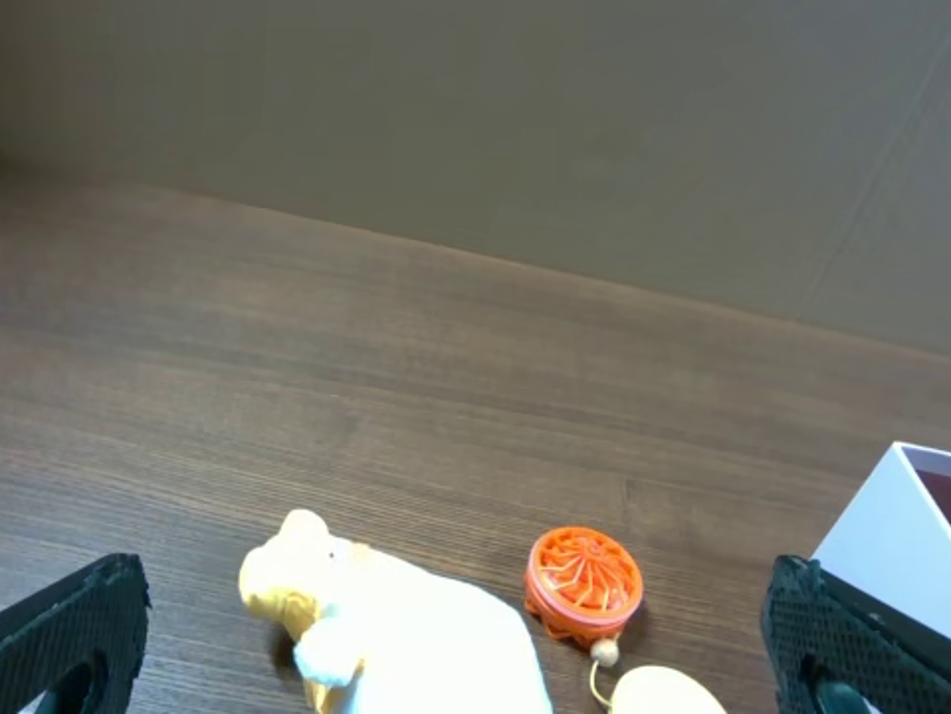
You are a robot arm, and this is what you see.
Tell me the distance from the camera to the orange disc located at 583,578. about 11.3 inches
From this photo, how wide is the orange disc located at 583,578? about 2.0 inches
